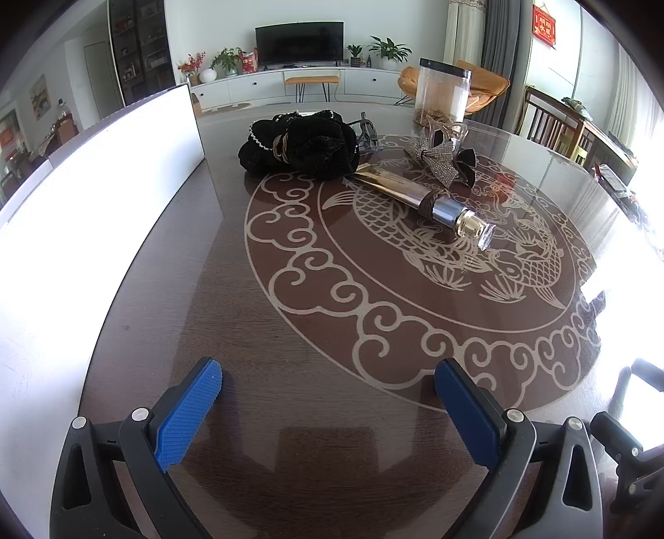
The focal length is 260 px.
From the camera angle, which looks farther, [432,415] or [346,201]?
[346,201]

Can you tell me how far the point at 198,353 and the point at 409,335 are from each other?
0.11m

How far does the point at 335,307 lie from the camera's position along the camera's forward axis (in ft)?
0.45

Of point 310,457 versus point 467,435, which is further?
point 310,457

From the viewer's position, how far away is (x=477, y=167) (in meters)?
0.25

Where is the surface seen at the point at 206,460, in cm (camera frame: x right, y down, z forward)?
(-5.4, 7.9, 8.8)

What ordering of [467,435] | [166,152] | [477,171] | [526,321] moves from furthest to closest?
1. [477,171]
2. [166,152]
3. [526,321]
4. [467,435]

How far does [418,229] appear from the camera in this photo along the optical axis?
0.570 ft

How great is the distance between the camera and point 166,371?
0.11 metres

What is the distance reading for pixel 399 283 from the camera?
14.5 centimetres

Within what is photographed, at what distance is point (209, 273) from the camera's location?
0.496 ft

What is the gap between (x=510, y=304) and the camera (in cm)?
13.5

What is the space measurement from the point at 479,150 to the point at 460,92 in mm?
101

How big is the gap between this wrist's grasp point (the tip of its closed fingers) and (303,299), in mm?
32

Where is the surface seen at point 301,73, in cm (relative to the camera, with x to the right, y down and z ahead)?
(-23.7, -210.6, 185.1)

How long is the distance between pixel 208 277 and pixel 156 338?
51mm

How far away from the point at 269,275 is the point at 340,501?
126 mm

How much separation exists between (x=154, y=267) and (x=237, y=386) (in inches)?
4.42

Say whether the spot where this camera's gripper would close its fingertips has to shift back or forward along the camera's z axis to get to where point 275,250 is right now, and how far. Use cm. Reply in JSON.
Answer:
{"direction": "forward", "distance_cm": 3.1}

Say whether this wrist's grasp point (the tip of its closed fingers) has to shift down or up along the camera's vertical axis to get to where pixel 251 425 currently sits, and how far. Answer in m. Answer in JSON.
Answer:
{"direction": "down", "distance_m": 0.027}

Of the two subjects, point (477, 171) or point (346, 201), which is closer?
point (346, 201)

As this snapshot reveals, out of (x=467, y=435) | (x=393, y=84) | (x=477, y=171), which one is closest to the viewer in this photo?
(x=467, y=435)

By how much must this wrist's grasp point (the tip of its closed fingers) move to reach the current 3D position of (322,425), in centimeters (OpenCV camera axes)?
(-0.1, 2.6, -3.0)

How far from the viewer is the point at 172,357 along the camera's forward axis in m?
0.12

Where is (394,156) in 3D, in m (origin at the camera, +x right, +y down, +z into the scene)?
(0.076, -0.144, 0.246)

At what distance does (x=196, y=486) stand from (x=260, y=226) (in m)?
0.17

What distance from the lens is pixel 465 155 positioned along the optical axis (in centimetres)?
20.5
